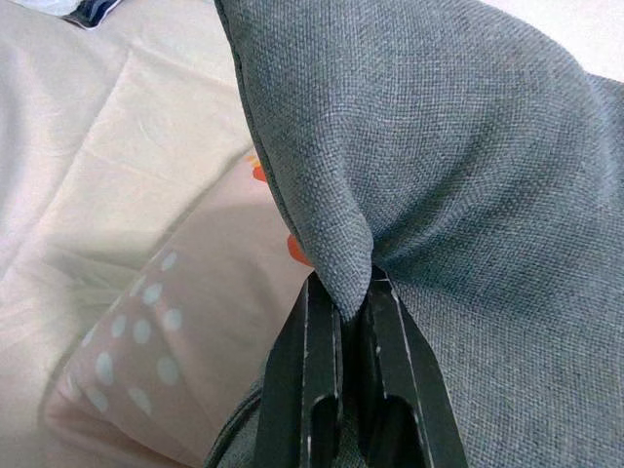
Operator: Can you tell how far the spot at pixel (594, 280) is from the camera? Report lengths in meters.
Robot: 0.094 m from the camera.
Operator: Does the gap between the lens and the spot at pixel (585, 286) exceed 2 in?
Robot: Yes.
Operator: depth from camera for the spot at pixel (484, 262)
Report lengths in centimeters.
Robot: The depth is 9.5 cm.
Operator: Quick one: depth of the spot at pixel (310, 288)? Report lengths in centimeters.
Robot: 8.6 cm from the camera.
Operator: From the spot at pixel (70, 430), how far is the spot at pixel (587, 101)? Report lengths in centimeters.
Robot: roughly 31.1 cm
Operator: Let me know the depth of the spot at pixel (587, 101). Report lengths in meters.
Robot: Around 0.093 m.
